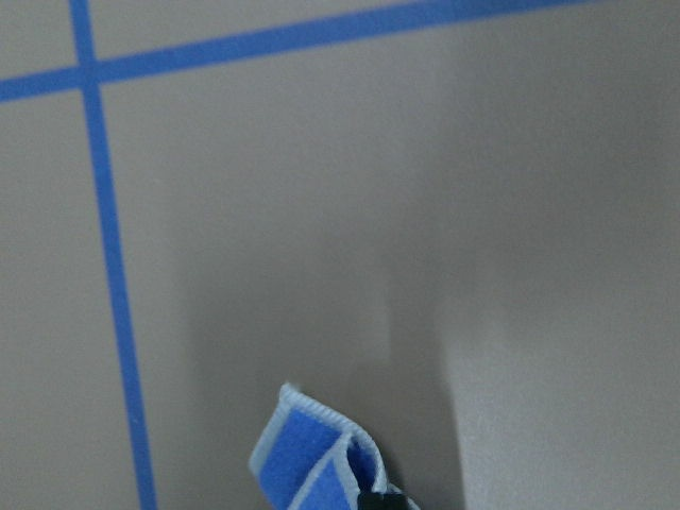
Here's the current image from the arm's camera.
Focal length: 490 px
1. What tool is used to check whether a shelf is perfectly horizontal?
A spirit level
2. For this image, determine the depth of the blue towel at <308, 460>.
From where the picture was taken, the blue towel at <308, 460> is about 20.2 centimeters away.
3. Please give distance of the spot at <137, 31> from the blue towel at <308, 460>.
The distance from the spot at <137, 31> to the blue towel at <308, 460> is 18.9 centimeters.
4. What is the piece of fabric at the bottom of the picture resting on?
A plain grey surface
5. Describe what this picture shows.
A crumpled blue cloth with pale edges lies at the bottom of a grey surface marked with two crossing blue lines.
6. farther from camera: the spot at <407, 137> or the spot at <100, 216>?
Between the spot at <100, 216> and the spot at <407, 137>, the one that lies farther from the camera is the spot at <100, 216>.
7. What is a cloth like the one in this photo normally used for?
It is normally used for wiping or drying things.
